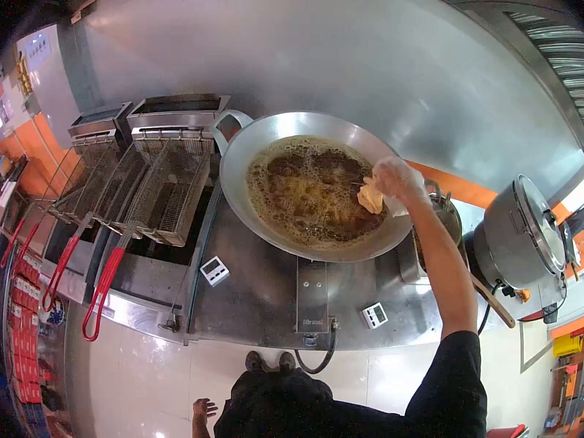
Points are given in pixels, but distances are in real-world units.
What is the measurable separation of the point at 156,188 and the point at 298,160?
478 millimetres

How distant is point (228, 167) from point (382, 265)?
1.970 ft

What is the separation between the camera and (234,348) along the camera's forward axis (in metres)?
1.257

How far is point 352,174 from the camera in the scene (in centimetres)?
63.3

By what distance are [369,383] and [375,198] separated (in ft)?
4.427

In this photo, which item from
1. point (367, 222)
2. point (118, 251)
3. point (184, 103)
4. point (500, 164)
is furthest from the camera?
point (500, 164)

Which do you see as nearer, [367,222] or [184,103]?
[367,222]

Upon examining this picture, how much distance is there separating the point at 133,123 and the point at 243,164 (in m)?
0.520

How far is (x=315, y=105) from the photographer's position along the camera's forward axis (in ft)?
2.809

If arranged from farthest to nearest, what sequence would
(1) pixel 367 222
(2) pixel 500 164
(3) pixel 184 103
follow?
(2) pixel 500 164
(3) pixel 184 103
(1) pixel 367 222

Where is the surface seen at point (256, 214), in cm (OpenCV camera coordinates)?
(-8.2, -1.1, 51.4)

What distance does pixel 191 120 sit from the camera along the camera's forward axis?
63.9 cm

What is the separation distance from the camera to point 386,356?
119.5 cm

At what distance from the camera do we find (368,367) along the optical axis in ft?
3.963

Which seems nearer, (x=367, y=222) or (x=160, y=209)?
(x=367, y=222)

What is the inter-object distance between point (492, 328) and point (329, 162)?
97.1cm

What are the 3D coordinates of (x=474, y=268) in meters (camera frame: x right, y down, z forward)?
(0.820, 0.214, 0.745)

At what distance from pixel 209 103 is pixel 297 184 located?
425mm

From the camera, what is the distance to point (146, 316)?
1.715 feet

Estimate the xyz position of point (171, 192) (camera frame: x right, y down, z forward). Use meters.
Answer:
(-0.404, -0.092, 0.668)

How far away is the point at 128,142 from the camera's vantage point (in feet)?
2.079

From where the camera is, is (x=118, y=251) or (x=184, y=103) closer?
(x=118, y=251)

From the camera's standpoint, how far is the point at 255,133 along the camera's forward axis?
605 millimetres
